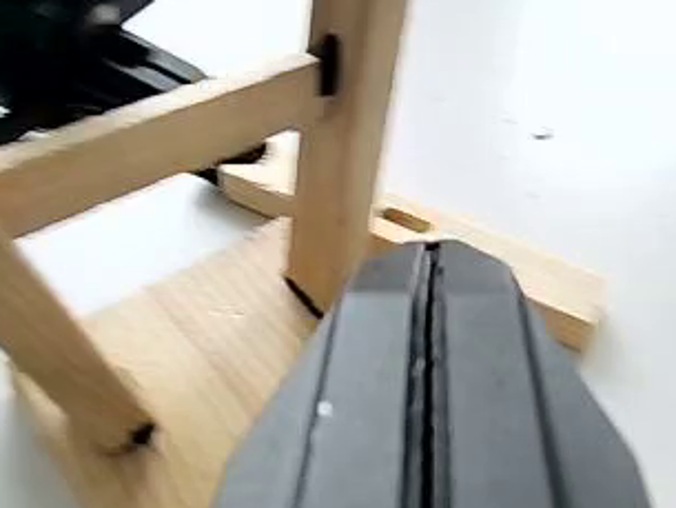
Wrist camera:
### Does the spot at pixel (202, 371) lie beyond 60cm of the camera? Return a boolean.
false

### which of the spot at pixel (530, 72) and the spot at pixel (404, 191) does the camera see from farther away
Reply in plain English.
In this photo, of the spot at pixel (530, 72) and the spot at pixel (404, 191), the more distant one is the spot at pixel (530, 72).

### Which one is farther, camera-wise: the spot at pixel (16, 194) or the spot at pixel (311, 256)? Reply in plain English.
Of the spot at pixel (16, 194) and the spot at pixel (311, 256), the more remote from the camera is the spot at pixel (311, 256).

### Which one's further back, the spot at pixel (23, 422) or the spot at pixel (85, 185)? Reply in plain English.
When the spot at pixel (23, 422) and the spot at pixel (85, 185) are compared by camera distance, the farther is the spot at pixel (23, 422).

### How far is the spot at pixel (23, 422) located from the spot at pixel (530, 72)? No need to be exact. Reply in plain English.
The 3D distance between the spot at pixel (23, 422) and the spot at pixel (530, 72) comes to 36cm.

